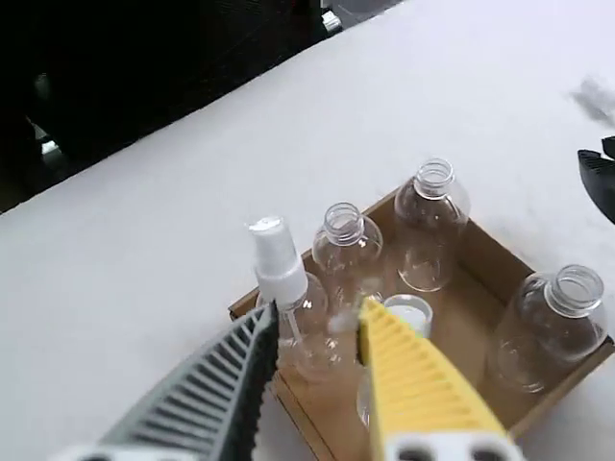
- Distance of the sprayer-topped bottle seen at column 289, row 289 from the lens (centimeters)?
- Depth: 19.7 cm.
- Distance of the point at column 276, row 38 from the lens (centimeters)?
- Depth: 60.8 cm.
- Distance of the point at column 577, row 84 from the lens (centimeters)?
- Depth: 40.5 cm.
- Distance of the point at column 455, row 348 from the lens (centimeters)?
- Depth: 29.4 cm.
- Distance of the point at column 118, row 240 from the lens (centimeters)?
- Depth: 39.8 cm.
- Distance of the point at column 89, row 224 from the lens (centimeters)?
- Depth: 41.6 cm.
